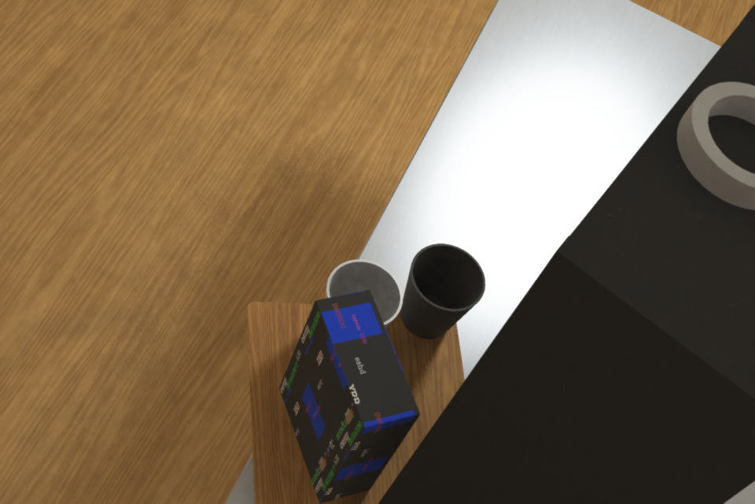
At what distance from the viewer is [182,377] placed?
2096 mm

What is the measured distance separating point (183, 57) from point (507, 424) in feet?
5.591

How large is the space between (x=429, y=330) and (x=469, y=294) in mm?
65

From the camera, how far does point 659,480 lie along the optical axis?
0.887 metres

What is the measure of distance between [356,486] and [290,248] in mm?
1073

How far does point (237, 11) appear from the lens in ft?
8.521

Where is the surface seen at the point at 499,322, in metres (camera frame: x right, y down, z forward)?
(0.152, 0.088, 1.465)

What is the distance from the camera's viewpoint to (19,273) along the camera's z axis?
83.61 inches

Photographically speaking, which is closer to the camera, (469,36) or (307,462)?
(307,462)

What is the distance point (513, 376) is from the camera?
0.915 meters

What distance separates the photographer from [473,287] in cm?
139.6

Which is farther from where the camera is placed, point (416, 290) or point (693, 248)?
point (416, 290)

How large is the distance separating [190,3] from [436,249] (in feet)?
4.557

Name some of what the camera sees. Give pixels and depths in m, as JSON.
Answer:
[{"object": "cup", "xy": [443, 287], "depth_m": 1.438}]

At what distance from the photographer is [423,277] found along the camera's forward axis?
1.426 m

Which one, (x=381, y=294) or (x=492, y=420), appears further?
(x=381, y=294)

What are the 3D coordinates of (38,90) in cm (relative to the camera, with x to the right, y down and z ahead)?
(-67.8, -32.2, 234.8)

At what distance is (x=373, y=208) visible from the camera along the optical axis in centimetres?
240.3
